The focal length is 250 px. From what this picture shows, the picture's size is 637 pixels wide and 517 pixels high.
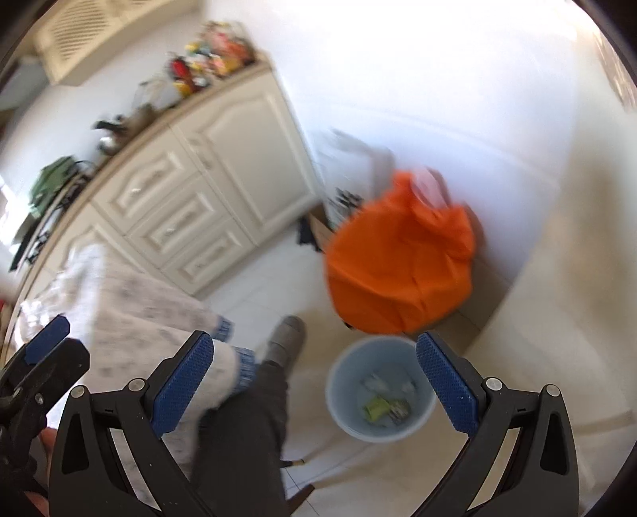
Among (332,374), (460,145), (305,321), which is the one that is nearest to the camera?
(460,145)

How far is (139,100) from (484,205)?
149.9 cm

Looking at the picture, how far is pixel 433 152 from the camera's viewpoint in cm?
43.1

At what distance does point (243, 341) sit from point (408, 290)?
2.373ft

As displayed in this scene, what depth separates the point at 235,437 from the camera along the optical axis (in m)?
0.267

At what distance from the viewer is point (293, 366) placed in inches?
32.23

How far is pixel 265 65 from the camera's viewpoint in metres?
0.657

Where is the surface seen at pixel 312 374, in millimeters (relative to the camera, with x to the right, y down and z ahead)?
(0, 392, 783)

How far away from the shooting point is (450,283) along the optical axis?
420 mm

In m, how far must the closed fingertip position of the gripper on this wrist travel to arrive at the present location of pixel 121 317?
0.238

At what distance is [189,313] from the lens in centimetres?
39.7

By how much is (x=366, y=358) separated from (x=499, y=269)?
396 mm

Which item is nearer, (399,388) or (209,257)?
(399,388)

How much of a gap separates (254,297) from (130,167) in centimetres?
74.3

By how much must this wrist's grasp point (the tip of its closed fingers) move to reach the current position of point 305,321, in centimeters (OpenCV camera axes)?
(-2.7, 19.3, 78.8)

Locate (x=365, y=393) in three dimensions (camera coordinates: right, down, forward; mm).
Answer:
(154, 382, 625)

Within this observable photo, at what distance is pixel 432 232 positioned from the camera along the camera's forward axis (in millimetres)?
472

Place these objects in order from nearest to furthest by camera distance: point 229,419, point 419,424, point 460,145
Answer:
point 229,419 → point 460,145 → point 419,424

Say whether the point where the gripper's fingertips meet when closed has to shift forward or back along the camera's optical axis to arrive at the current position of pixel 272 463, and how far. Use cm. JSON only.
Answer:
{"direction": "forward", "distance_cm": 13.6}

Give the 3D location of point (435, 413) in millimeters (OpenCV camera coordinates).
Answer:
(377, 469, 576)

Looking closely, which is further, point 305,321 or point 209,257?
point 209,257

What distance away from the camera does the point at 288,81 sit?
0.685 m

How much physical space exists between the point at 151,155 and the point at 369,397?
1036 mm

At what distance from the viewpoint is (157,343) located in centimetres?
23.8

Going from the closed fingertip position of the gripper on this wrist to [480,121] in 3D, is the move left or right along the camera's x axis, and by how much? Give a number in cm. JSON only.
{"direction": "right", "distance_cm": 27.3}

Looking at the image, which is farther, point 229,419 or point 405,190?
point 405,190

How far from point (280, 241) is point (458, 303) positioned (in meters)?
0.913
